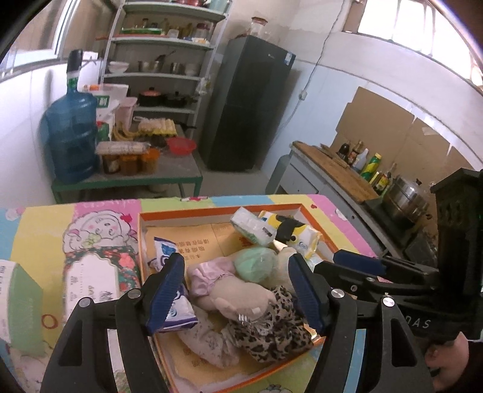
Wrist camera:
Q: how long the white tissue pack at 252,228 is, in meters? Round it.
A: I'd say 0.06 meters.
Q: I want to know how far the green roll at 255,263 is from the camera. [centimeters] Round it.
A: Depth: 19 centimeters.
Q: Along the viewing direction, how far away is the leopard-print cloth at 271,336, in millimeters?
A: 144 millimeters or so.
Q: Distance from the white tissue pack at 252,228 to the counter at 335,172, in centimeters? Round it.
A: approx 92 centimeters
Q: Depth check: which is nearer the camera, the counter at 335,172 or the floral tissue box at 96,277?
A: The floral tissue box is nearer.
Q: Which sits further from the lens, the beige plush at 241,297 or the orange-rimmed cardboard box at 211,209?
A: That would be the orange-rimmed cardboard box.
